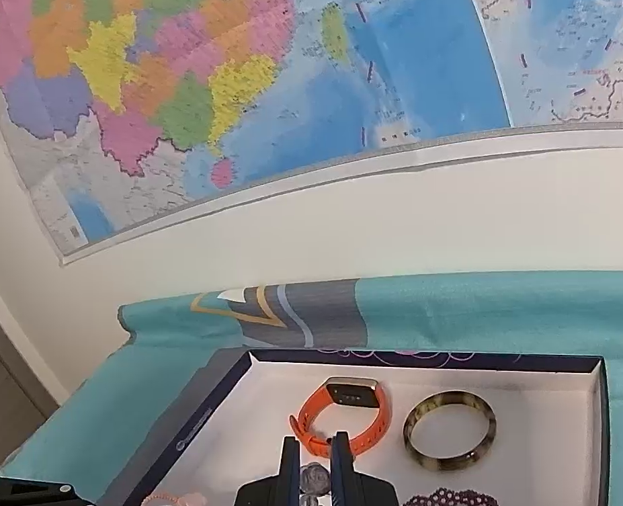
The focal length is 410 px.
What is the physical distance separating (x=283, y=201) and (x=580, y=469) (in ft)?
1.096

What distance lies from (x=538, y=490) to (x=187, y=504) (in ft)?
0.808

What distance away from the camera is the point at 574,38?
21.1cm

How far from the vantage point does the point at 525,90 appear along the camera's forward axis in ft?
0.814

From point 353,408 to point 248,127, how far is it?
0.266 meters

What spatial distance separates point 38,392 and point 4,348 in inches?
8.44

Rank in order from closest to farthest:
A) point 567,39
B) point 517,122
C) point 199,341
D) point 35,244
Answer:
point 567,39 → point 517,122 → point 199,341 → point 35,244

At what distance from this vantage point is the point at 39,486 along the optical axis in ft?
0.546

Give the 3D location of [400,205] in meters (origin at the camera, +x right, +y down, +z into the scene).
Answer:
(0.074, -0.041, 0.342)

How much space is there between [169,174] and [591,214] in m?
0.423

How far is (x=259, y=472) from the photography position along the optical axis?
26.7 centimetres

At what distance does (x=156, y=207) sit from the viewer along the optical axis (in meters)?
0.499

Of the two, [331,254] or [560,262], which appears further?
[331,254]

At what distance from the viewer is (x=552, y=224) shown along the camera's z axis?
27.9cm

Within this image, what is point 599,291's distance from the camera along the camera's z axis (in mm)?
258

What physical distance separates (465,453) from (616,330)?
0.169 metres

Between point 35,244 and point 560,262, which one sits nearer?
point 560,262

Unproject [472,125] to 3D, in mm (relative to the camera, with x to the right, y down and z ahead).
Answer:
(116, -99, 281)

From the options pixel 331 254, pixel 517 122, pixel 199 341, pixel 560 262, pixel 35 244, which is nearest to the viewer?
pixel 517 122

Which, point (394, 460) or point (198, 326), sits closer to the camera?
point (394, 460)

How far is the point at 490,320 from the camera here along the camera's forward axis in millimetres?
314

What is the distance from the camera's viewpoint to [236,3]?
31.4cm

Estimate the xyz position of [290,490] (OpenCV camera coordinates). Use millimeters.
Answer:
(-5, 54, 83)
